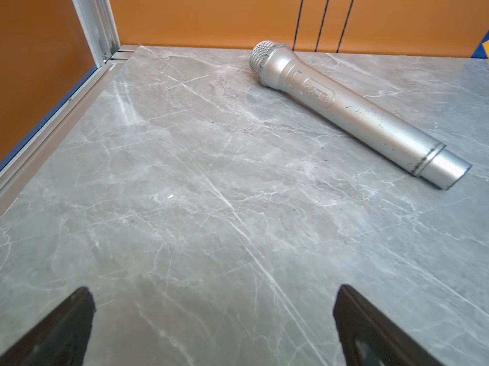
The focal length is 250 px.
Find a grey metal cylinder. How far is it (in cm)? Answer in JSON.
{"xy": [419, 153], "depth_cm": 20.1}
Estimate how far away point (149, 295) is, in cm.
15.8
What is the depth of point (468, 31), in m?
0.38
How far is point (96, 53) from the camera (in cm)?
45.4
